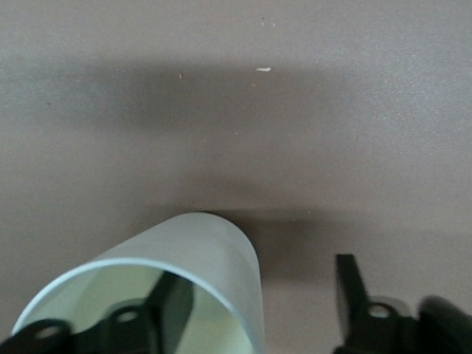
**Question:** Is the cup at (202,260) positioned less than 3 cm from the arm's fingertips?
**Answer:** No

